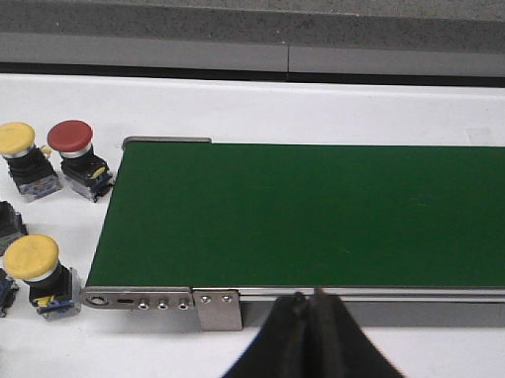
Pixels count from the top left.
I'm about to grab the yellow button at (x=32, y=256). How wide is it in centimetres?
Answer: 3.7 cm
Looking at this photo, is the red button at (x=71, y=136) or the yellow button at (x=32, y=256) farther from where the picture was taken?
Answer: the red button
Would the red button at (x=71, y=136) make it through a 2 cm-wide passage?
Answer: no
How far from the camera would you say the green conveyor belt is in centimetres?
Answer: 39.5 cm
